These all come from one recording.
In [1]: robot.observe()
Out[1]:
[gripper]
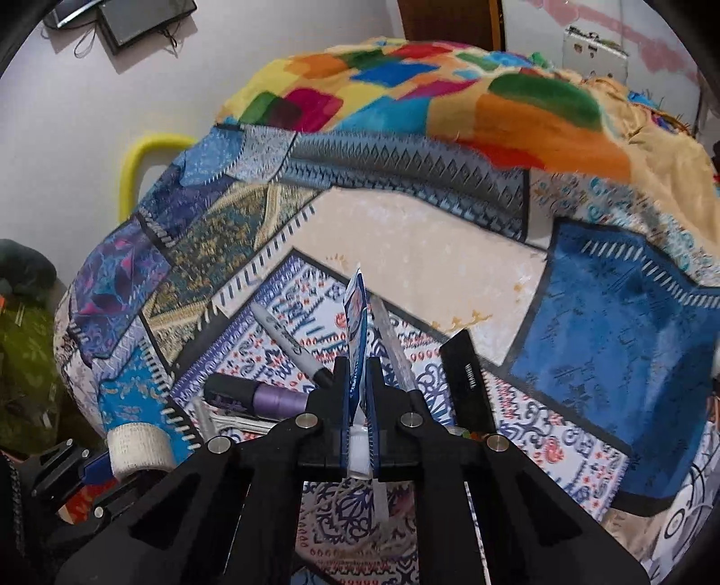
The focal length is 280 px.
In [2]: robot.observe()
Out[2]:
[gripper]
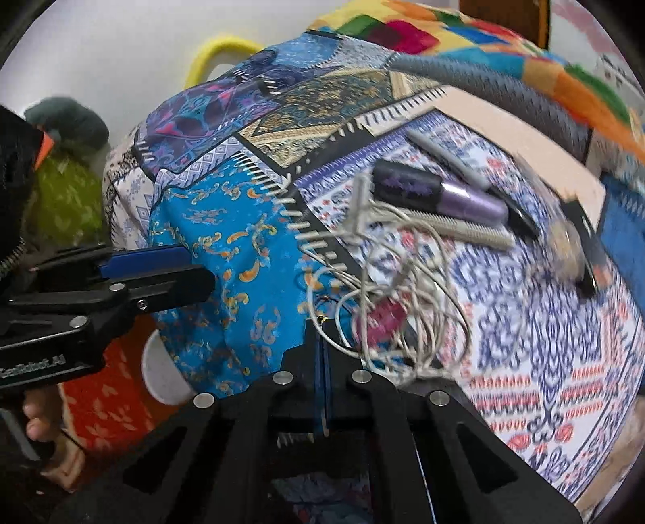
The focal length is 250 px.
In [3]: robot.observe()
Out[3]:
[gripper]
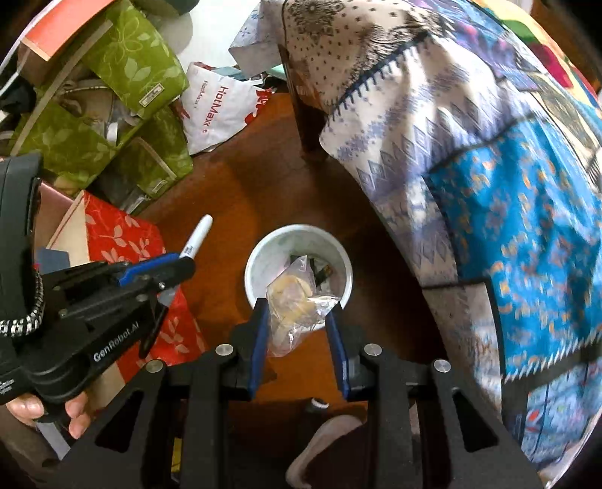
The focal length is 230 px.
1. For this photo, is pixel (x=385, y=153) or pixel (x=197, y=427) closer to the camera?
pixel (x=197, y=427)
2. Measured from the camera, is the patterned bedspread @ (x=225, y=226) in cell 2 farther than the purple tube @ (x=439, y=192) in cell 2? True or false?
true
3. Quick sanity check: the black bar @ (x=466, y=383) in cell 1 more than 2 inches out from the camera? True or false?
true
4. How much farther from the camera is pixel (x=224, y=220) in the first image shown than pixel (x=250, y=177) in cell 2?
4.4 inches
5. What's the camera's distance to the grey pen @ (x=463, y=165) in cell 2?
5.6 inches
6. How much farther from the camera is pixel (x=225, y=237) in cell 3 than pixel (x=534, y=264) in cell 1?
18.5 inches
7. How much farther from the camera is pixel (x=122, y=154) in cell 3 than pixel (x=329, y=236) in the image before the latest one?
13.3 inches
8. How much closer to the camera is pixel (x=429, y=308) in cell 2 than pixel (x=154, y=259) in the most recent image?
1.6 inches
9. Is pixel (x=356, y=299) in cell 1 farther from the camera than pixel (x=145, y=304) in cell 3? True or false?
true
